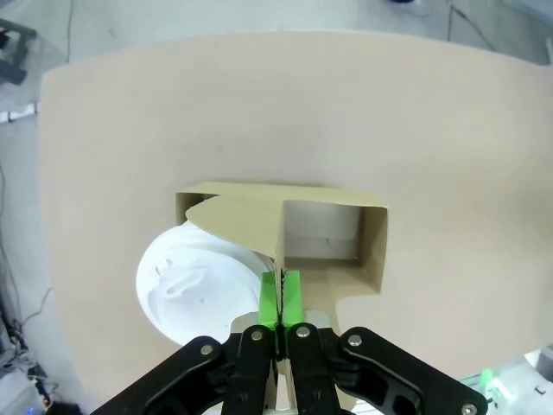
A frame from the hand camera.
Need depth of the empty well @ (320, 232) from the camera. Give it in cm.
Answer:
approximately 43.1 centimetres
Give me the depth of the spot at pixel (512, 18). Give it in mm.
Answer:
approximately 1156 millimetres
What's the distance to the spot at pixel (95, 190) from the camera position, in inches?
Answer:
approximately 16.4 inches
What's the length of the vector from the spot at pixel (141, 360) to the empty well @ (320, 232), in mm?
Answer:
approximately 361 millimetres
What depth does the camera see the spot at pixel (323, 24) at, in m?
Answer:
approximately 1.157 metres
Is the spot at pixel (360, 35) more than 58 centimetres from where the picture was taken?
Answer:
no
